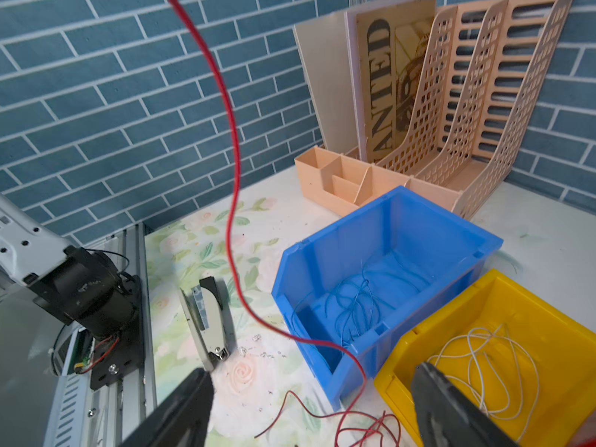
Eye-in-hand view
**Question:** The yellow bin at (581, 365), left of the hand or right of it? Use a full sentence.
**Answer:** The side of the gripper that the yellow bin at (581, 365) is on is the right.

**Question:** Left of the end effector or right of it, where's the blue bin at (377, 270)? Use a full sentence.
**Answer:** The blue bin at (377, 270) is positioned to the gripper's right.

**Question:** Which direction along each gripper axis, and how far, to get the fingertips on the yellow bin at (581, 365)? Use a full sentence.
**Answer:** The TCP reaches the yellow bin at (581, 365) after a tool-frame translation of 10.4 inches right, 5.0 inches down and 4.0 inches forward.

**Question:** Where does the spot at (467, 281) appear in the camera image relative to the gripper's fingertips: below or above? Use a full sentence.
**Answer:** In the camera image, the spot at (467, 281) is above the gripper's fingertips.

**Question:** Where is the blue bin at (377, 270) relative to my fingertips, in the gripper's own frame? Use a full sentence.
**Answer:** The fingertips will meet the blue bin at (377, 270) after a gripper-frame move of 4.6 inches right, 5.9 inches down and 11.1 inches forward.

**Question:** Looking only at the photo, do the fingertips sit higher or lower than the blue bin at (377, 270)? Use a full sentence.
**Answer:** The fingertips are lower in the photo.

